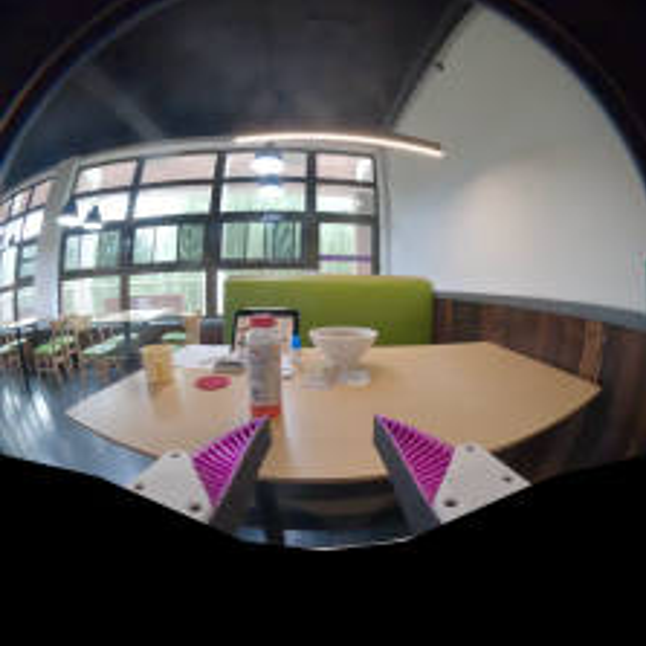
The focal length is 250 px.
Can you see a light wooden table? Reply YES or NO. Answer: YES
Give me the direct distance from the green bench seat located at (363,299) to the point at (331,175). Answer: 2.56 m
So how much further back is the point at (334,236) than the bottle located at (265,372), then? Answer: 2.91 m
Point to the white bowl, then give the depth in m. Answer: (346,349), 0.67 m
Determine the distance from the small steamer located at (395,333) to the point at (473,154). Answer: no small steamer in this image
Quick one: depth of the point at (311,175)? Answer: 3.11 m
